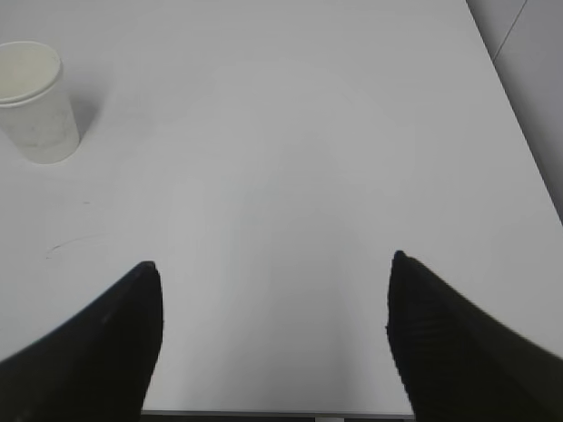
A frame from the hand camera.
the surface at (383, 93) vs the surface at (427, 326) nearer: The surface at (427, 326)
estimated depth of the surface at (285, 55): 53.7 cm
depth reading for the surface at (212, 301): 34.9 cm
estimated depth of the surface at (370, 247): 39.2 cm
depth reading for the surface at (288, 414): 31.3 cm
the surface at (212, 301) to the surface at (285, 55) straight line: 32.6 cm
the surface at (365, 253) distance from lens: 38.8 cm
straight-line distance the surface at (365, 253) to the surface at (370, 247): 0.9 cm
